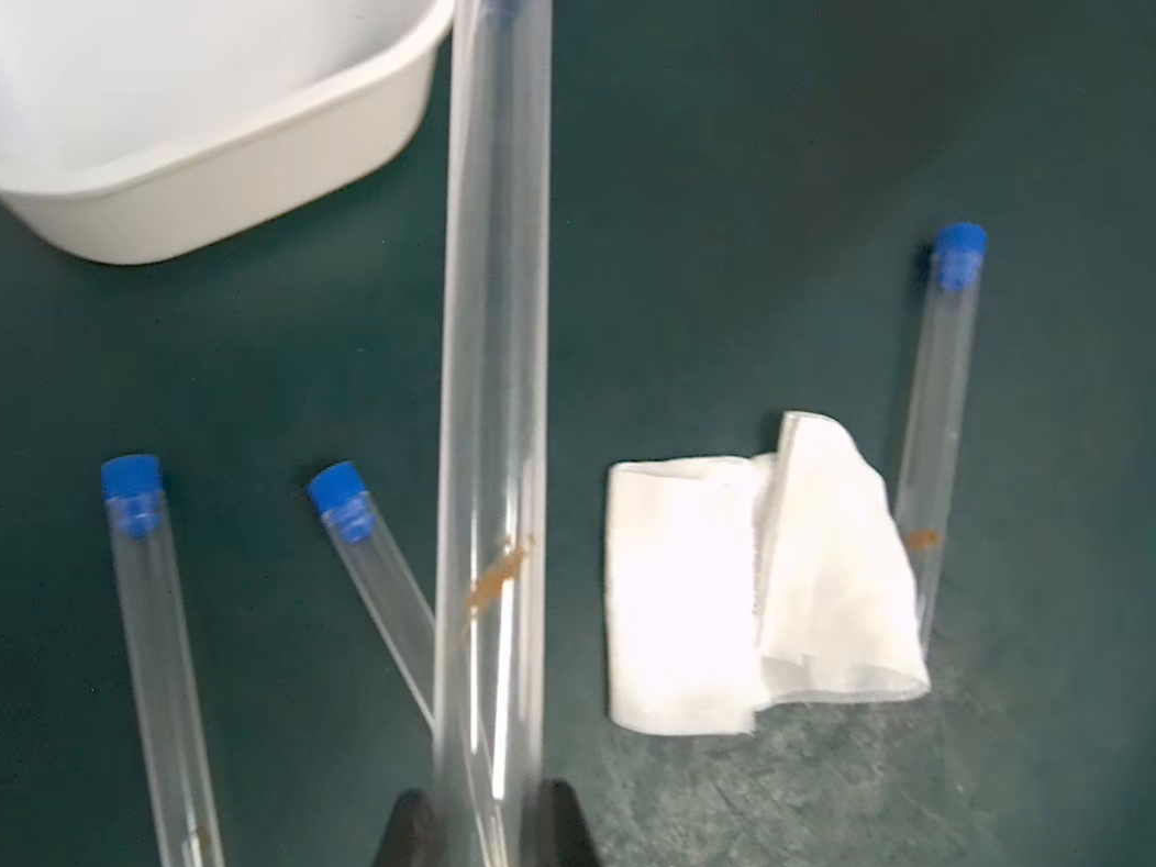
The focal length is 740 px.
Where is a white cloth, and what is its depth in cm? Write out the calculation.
Pixel: (755, 555)
Edge pixels: (606, 605), (901, 544)
Size in pixels = sqrt((901 - 606)**2 + (605 - 544)**2) = 301 px
Physical size ~ 10.0 cm
Distance = focal length * physical size / size in pixels = 740 * 10.0 / 301 = 24.6 cm
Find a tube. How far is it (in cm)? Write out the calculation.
Pixel: (491, 482)
Edge pixels: (442, 414), (544, 416)
Size in pixels = sqrt((544 - 442)**2 + (416 - 414)**2) = 102 px
Physical size ~ 1.3 cm
Distance = focal length * physical size / size in pixels = 740 * 1.3 / 102 = 9.4 cm
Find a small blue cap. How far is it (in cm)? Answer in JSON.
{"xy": [960, 244], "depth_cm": 26.7}
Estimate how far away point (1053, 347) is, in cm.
27.2
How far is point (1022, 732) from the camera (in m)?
0.23
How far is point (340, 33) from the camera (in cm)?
27.6
